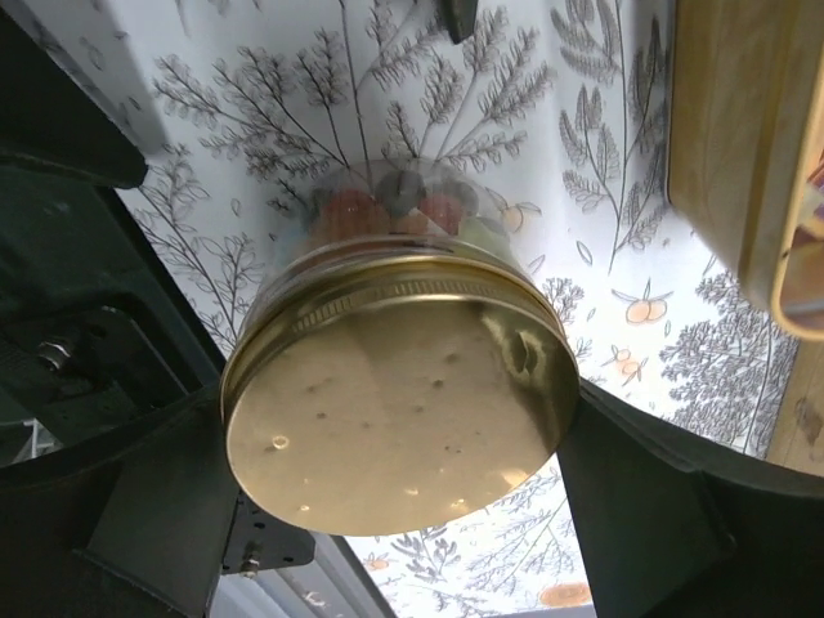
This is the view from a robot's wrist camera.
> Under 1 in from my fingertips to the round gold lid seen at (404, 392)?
no
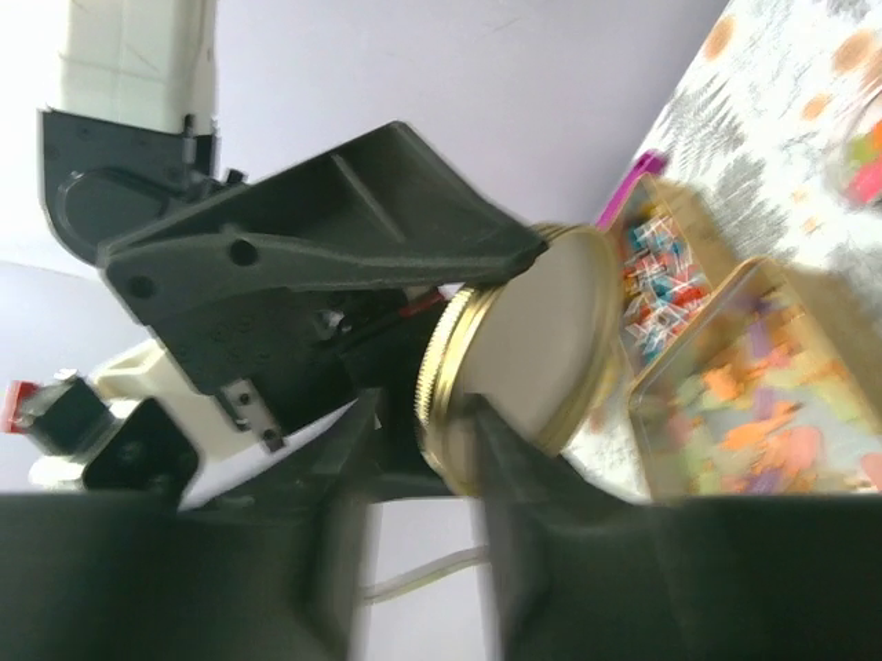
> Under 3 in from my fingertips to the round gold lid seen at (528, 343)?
yes
